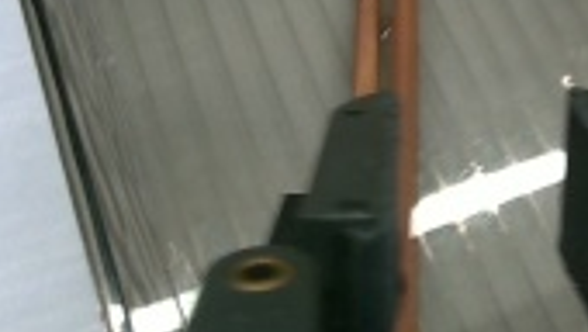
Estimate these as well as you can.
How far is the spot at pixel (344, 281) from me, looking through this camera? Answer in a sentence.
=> The camera is 77 millimetres from the spot at pixel (344, 281).
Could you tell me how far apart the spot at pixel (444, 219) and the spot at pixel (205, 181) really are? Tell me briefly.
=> Close to 60 millimetres.
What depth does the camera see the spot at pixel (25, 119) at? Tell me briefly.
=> Looks like 203 millimetres.
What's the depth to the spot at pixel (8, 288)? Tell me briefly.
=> Roughly 188 millimetres.
